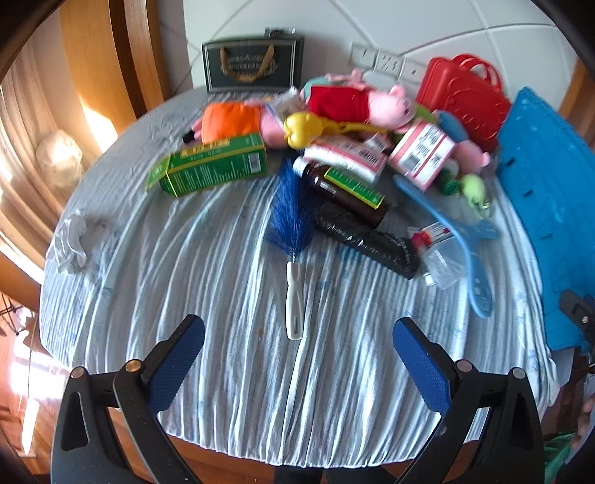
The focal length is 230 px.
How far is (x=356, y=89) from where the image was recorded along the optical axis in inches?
12.78

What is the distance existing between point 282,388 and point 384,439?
13.7 cm

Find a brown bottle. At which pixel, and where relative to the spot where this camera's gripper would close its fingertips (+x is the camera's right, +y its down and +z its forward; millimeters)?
[346,192], offset (66, -114, 166)

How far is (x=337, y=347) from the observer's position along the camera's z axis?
0.779 feet

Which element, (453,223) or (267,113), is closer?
(453,223)

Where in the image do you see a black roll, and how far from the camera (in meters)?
(368, 240), 0.280 meters

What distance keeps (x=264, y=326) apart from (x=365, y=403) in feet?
0.48

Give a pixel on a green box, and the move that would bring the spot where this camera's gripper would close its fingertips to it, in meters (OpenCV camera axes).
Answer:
(212,166), offset (-0.129, -0.165, 0.185)

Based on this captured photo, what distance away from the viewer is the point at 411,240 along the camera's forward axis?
12.43 inches

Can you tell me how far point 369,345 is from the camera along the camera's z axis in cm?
23.9

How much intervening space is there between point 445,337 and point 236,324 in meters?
0.27

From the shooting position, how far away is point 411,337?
3.46 inches

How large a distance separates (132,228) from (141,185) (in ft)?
0.36

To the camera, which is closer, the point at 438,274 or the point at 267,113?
the point at 438,274

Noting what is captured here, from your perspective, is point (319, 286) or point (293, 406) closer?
point (293, 406)

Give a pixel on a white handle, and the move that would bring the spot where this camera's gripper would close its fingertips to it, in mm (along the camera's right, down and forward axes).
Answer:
[294, 301], offset (-3, 23, 131)

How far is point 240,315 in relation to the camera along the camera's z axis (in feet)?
0.82

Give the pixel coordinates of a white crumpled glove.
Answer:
[71,242]

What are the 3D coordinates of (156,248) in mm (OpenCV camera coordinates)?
(-201, -5, 282)

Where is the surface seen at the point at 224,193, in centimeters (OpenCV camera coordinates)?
(-11.4, -9.2, 33.9)

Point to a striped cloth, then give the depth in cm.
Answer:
(231, 372), 21.5 cm

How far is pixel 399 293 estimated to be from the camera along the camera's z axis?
0.899 ft

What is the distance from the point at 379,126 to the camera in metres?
0.33
